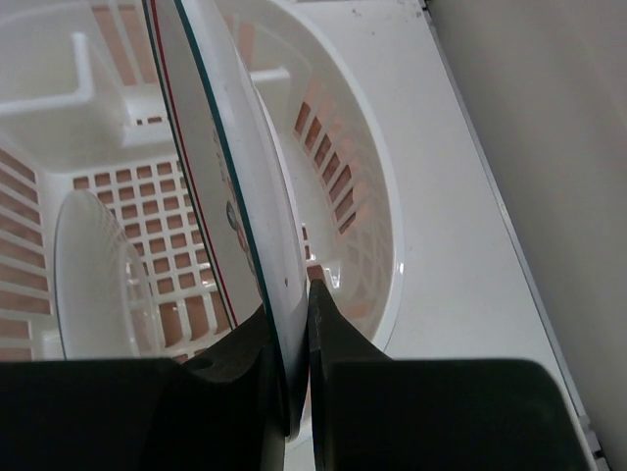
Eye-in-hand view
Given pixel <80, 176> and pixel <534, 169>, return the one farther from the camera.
pixel <534, 169>
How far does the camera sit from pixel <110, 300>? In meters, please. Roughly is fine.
0.23
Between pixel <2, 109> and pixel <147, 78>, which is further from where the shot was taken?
pixel <147, 78>
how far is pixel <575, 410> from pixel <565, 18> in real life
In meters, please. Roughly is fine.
0.45
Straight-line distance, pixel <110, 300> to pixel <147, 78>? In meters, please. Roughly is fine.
0.29
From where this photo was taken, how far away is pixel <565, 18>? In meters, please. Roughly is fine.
0.43
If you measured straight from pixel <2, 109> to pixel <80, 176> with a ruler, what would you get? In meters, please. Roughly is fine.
0.10
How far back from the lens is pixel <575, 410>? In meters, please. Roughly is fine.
0.45
